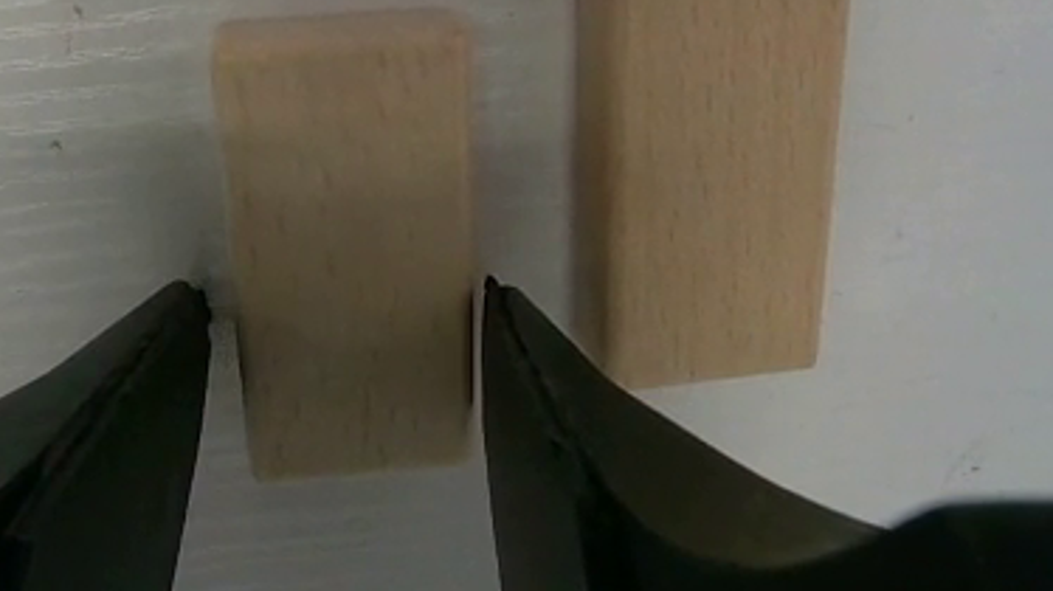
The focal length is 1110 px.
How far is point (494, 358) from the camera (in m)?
0.129
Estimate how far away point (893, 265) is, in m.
0.159
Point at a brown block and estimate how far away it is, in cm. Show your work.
Location: (710, 21)
Endpoints: (579, 151), (835, 154)
Apparent size = √((835 - 579)² + (154 - 151)²) = 256 px
Physical size ≈ 3.1 cm
Distance = focal length × physical size / apparent size = 1110 × 3.1 / 256 = 13.4 cm
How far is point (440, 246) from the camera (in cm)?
13.5
